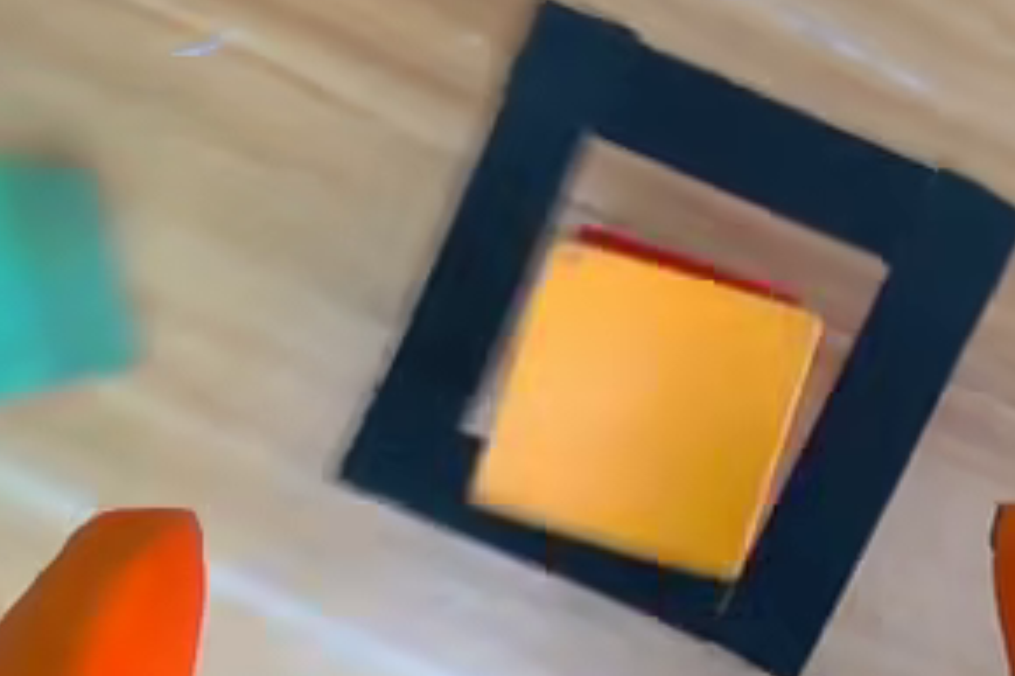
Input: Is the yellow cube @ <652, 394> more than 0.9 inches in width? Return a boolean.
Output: true
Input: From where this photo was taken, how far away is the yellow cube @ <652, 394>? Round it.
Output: 7 inches or so.
